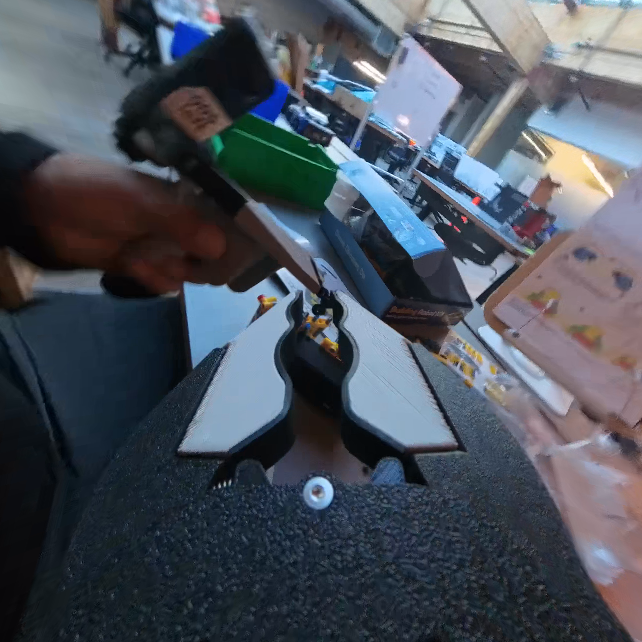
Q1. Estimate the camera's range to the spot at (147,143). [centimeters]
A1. 16.9

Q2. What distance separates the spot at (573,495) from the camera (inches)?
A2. 13.0

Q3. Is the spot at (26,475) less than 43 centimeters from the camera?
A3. yes

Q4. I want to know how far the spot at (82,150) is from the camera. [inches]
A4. 65.1

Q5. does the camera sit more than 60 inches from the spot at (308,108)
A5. no

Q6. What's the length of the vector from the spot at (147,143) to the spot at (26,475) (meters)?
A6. 0.256

